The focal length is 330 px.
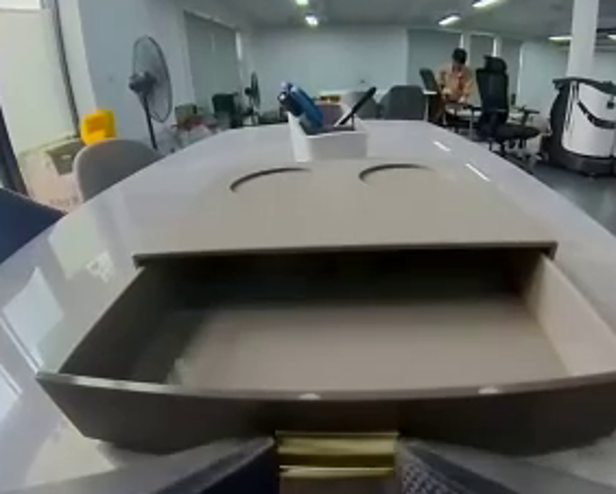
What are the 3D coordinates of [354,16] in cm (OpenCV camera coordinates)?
(80.9, -447.8, 569.1)

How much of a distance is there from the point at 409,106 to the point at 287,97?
2.854 meters

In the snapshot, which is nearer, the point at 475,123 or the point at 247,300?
the point at 247,300

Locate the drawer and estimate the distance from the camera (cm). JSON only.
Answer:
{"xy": [341, 342], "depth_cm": 16.3}

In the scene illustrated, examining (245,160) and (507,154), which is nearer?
(245,160)

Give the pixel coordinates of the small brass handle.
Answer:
(335,447)

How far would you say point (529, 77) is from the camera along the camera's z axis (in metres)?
5.686

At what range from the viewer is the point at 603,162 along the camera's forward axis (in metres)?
2.757

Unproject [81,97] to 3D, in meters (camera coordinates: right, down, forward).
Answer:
(-2.155, -1.442, 2.740)

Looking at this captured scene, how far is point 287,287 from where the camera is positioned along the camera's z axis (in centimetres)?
21.0

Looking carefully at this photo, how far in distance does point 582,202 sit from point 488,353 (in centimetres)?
309.4

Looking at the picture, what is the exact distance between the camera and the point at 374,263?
22.6cm

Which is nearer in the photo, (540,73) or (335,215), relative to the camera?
(335,215)

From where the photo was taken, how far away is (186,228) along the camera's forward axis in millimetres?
201

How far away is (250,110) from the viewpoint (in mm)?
6200

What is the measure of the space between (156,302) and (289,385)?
0.320 ft

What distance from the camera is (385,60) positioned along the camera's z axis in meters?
6.073

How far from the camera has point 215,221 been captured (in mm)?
206

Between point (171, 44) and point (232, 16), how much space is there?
2300mm
